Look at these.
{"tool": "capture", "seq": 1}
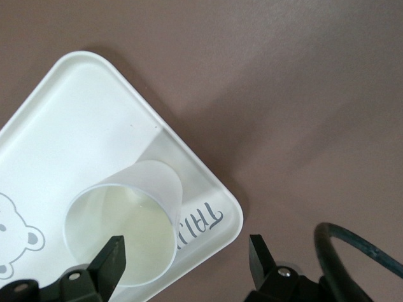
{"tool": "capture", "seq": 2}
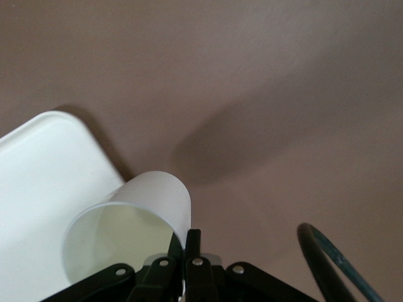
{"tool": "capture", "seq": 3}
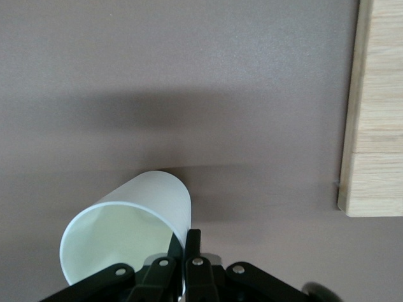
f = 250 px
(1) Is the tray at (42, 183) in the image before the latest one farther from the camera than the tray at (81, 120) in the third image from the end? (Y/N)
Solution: Y
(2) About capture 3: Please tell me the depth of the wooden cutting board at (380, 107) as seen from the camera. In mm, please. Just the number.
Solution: 176
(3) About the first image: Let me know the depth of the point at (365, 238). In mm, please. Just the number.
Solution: 234
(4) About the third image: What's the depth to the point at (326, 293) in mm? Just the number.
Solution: 179
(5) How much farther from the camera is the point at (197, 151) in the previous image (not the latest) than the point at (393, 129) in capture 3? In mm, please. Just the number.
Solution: 86
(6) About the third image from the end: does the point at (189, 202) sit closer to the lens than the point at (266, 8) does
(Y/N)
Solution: N
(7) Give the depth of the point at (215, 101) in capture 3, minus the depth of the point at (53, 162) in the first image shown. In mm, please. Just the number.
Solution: -47
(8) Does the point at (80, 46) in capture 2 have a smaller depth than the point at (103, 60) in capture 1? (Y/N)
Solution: N
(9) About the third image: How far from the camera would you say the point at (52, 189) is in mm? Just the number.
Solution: 215
